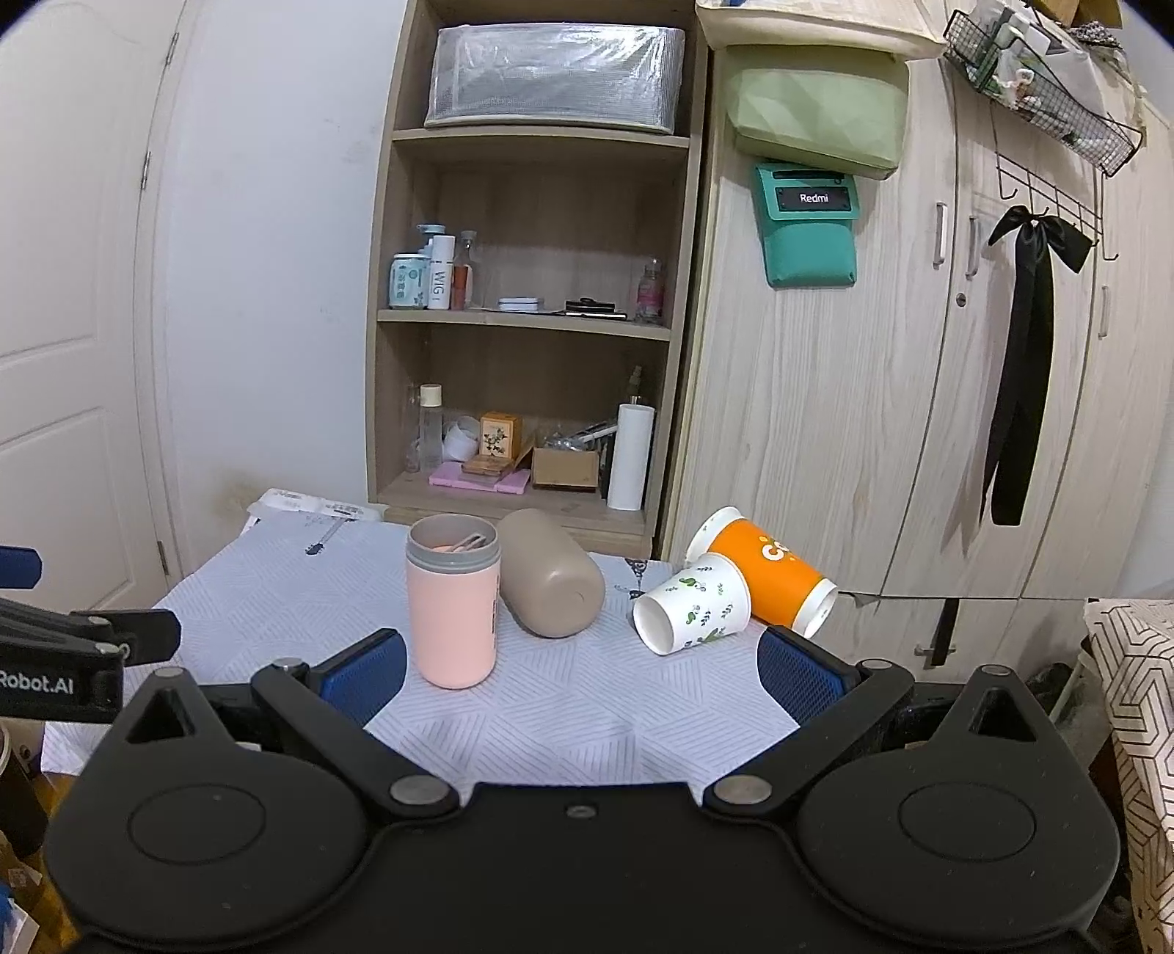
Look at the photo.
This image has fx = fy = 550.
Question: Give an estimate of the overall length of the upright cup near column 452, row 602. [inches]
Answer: around 4.8 in

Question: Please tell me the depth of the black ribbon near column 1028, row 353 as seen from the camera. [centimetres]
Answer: around 55.2 cm

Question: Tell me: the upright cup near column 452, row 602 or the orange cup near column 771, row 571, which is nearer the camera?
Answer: the upright cup

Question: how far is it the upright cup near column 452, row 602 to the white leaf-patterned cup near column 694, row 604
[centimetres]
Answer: around 19.0 cm

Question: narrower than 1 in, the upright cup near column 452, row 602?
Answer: no

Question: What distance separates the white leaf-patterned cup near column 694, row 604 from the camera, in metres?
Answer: around 0.416 m

